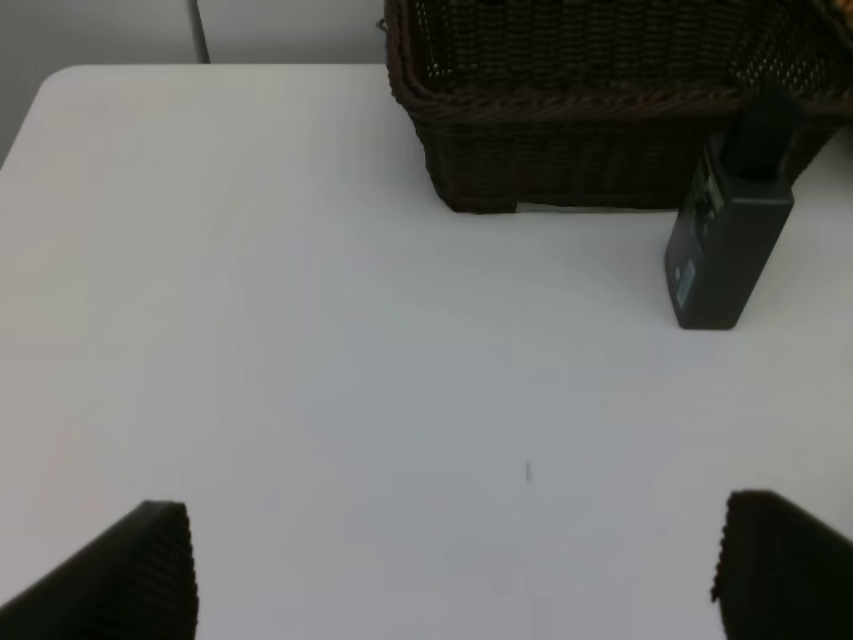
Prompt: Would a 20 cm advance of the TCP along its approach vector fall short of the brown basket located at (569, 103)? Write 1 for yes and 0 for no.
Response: 1

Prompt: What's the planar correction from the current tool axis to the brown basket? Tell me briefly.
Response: Approximately 7.5 cm right and 1.2 cm up.

